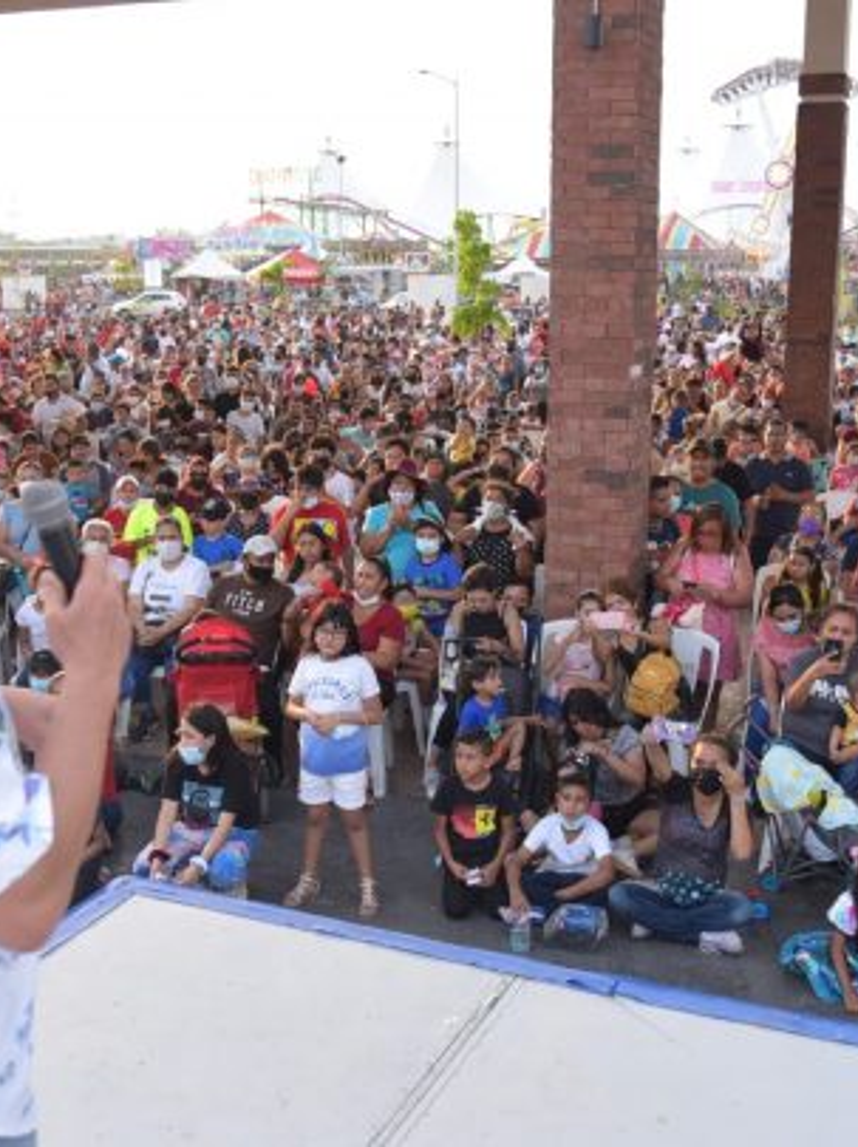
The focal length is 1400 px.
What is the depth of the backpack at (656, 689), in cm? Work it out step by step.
Opposite edges: (653, 651), (653, 718)
Physical size ~ 30.6 cm
Size in pixels = 718 - 651 = 67 px
Distance = focal length * physical size / size in pixels = 1400 * 30.6 / 67 = 639.4 cm
